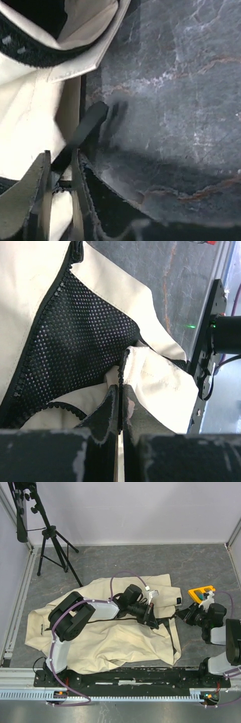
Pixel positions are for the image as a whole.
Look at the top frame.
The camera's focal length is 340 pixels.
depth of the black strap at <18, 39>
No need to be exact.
Approximately 11 cm.
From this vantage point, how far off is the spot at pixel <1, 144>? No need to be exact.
Around 19 cm.
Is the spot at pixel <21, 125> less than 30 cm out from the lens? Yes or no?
Yes
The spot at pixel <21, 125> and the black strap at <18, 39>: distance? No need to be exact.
The distance is about 8 cm.
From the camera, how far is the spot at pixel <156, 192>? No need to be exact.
14 cm or so.
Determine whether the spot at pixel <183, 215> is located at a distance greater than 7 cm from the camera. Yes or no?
Yes
